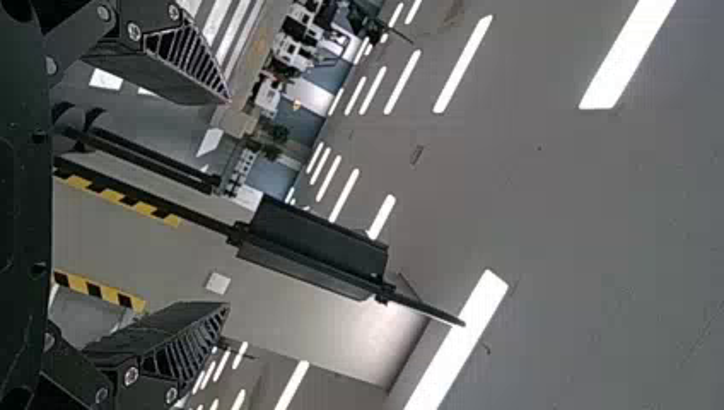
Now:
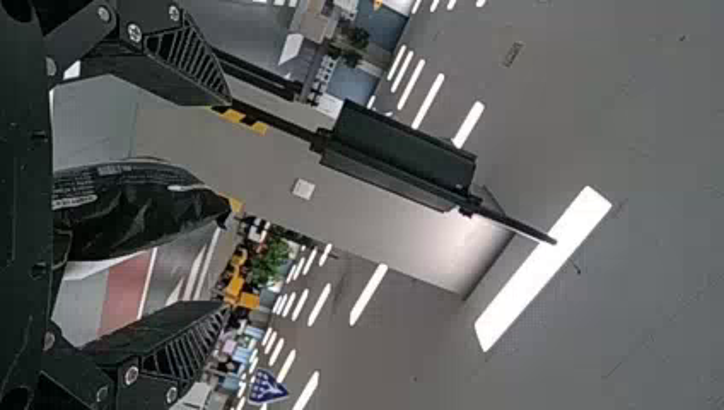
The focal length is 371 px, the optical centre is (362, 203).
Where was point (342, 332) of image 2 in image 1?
out of view
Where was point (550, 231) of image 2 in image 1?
[460, 314]
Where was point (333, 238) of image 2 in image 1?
[250, 334]
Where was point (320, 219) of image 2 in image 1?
[235, 315]
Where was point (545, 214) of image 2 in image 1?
[454, 297]
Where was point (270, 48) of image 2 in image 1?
[188, 143]
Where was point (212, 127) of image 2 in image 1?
[121, 221]
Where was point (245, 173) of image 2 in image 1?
[152, 268]
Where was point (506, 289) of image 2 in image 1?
[427, 376]
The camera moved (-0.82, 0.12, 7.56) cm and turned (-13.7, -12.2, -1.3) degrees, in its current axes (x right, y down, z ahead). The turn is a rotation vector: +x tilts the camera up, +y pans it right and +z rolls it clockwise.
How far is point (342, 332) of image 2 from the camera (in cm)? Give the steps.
In image 1: out of view, so can't triangulate
Depth ≈ 592.2 cm
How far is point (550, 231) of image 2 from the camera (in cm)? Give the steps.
In image 1: (460, 314)
Lens distortion: small
Corrected for the turn = (460, 314) rotated by (13.7, 12.2, 1.3) degrees = (543, 230)
Disparity in x = 543 − 550 = -7 px, too small to triangulate
Depth ≈ 234.1 cm
